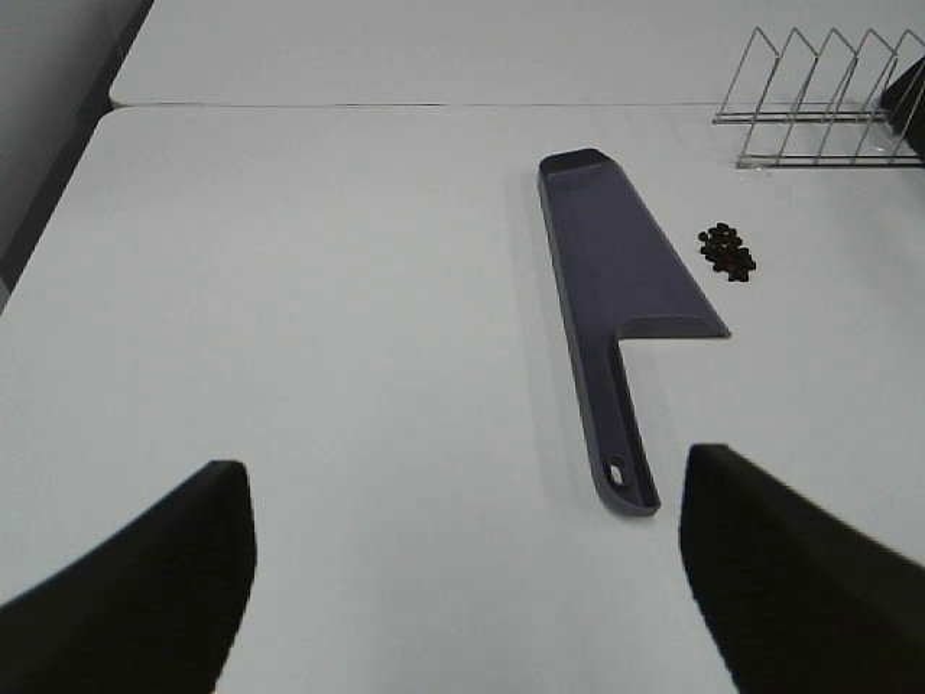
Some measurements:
remaining fingertip advance to the beans near (726, 250)? Reply in plain English.
Still 0.378 m.

Does the beans near (726, 250) lie left or right of the jaws? Reply in plain English.
Right, as far as I can tell.

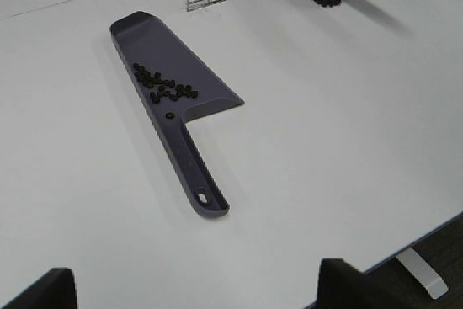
remaining fingertip advance to the dustpan handle near (199, 177)? Reply in plain English.
Still 0.280 m.

Does the dustpan handle near (199, 177) lie left or right of the jaws? Reply in plain English.
Right, as far as I can tell.

